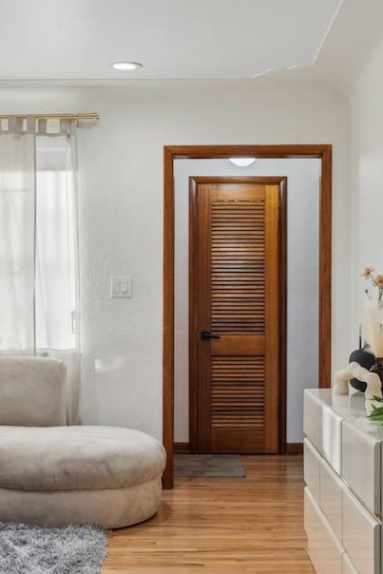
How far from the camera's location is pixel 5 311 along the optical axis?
5.18 meters

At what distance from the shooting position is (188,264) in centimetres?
648

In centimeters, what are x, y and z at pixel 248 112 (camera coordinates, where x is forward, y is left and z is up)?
(524, -36, 110)

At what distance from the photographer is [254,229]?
21.2ft

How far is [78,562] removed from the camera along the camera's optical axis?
139 inches

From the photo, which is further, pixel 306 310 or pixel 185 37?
pixel 306 310

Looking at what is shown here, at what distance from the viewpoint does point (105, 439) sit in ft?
14.4

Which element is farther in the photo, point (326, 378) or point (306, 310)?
point (306, 310)

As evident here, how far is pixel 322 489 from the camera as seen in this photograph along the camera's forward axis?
10.7 feet

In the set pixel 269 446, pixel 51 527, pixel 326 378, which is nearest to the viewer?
pixel 51 527

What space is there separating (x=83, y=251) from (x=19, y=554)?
2225mm

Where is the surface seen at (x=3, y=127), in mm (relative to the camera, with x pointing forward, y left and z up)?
(5240, 1197, 1011)

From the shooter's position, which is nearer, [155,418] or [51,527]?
[51,527]

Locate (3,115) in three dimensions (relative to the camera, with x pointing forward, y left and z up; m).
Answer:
(5.26, 1.20, 1.09)

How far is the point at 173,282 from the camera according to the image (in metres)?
5.26

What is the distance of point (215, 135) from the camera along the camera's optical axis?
207 inches

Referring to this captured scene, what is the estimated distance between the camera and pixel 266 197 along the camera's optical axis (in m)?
6.46

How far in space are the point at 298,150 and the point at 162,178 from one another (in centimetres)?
87

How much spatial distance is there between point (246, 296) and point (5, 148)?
2.26 meters

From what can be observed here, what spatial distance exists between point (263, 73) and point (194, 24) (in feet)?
3.13

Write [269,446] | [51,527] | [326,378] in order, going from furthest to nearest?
[269,446]
[326,378]
[51,527]

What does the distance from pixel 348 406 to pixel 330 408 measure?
0.07 metres

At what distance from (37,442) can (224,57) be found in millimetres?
2304
